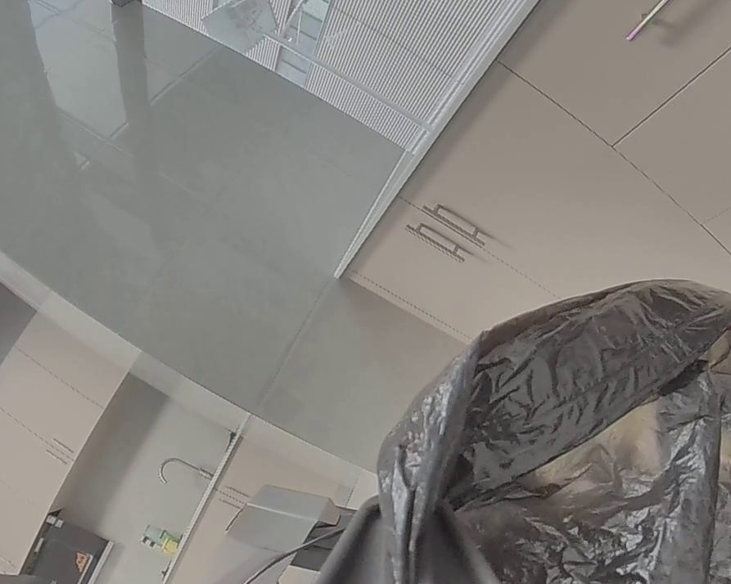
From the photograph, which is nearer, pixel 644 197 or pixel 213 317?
pixel 644 197

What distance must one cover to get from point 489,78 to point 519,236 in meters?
0.335

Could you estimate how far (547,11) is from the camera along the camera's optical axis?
0.441m

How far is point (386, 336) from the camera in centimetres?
118.6

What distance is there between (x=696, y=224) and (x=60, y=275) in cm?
137.8

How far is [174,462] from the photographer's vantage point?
238.8cm

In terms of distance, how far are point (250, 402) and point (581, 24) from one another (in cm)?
99.6

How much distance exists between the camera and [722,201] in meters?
0.518

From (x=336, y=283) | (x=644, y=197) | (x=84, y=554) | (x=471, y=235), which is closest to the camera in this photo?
(x=644, y=197)

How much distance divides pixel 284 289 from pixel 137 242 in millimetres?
412

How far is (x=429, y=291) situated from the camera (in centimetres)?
109.5

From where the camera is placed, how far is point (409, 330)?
121.4 cm

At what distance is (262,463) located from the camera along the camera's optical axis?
2277mm

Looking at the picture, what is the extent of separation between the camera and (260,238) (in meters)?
1.167

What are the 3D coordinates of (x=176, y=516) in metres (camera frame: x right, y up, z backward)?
(-1.139, -1.335, -2.261)

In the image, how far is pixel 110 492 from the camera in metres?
2.207

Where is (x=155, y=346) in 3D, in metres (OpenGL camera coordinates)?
(-0.510, -0.134, -0.976)

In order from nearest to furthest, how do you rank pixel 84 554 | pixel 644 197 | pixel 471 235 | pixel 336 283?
pixel 644 197 < pixel 471 235 < pixel 336 283 < pixel 84 554

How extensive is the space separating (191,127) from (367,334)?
0.815 meters

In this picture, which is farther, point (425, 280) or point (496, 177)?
point (425, 280)

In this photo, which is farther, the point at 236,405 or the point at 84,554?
the point at 84,554

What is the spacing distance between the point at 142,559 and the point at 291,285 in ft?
7.089

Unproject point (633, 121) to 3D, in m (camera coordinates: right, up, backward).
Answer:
(0.374, 0.238, -0.497)
